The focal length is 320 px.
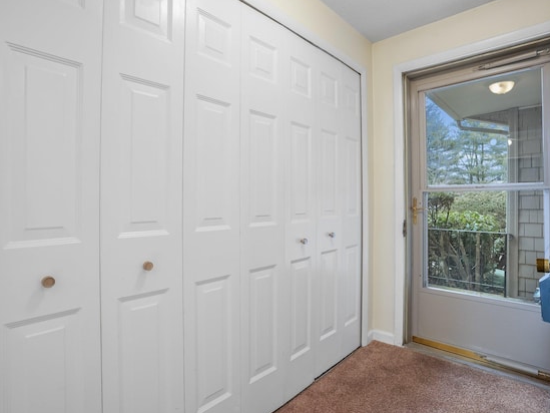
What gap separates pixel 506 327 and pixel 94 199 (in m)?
2.55

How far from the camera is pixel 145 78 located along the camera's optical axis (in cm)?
115

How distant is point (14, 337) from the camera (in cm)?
89

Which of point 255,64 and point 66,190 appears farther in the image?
point 255,64

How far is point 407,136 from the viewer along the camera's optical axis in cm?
248

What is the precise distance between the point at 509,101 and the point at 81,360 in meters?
2.74

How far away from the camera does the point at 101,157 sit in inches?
41.1

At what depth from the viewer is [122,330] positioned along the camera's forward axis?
1.11 m

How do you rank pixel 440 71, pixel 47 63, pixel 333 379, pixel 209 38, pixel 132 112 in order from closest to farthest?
pixel 47 63
pixel 132 112
pixel 209 38
pixel 333 379
pixel 440 71

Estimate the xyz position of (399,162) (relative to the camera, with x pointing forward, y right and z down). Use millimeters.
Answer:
(2431, 938, -329)

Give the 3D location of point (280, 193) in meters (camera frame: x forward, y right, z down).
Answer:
(1.71, 0.03, -0.07)

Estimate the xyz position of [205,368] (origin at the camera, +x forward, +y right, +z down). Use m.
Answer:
(1.37, -0.30, 0.69)

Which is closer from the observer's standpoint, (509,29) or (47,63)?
(47,63)

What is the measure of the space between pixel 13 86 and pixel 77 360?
2.73 ft

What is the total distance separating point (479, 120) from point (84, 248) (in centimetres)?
250

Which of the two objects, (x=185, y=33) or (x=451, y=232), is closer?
(x=185, y=33)

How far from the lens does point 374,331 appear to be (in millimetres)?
2564

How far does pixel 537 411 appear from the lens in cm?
170

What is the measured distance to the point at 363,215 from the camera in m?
2.44

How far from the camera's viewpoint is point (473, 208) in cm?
231

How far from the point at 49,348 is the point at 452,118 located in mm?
2657

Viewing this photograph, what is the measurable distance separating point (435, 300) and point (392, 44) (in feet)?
6.50

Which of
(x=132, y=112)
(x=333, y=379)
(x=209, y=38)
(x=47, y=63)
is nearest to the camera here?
(x=47, y=63)
